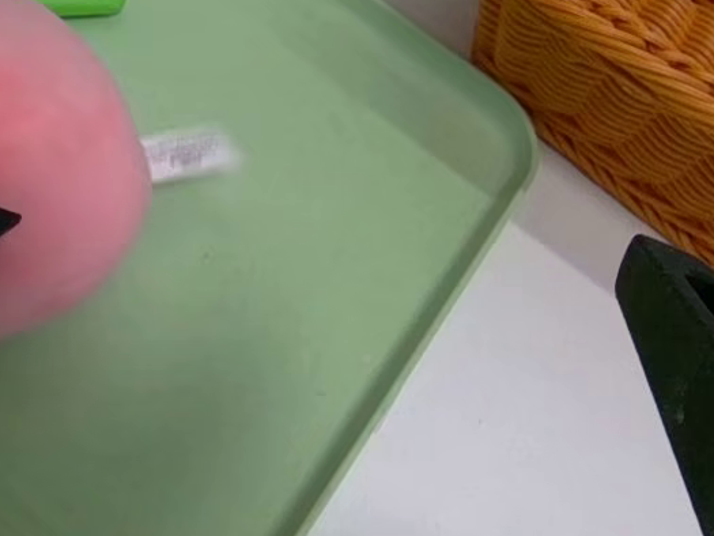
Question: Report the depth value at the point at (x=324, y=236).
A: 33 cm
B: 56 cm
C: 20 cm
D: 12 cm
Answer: A

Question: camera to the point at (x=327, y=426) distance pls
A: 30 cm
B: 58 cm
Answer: A

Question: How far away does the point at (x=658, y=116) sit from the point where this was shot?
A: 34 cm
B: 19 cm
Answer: A

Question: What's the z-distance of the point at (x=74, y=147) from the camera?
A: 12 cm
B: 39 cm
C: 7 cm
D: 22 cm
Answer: D

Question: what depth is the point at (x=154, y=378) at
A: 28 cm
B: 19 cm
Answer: A

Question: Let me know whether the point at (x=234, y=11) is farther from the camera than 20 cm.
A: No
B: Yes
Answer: B

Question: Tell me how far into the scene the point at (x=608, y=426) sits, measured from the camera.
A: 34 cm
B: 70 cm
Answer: A

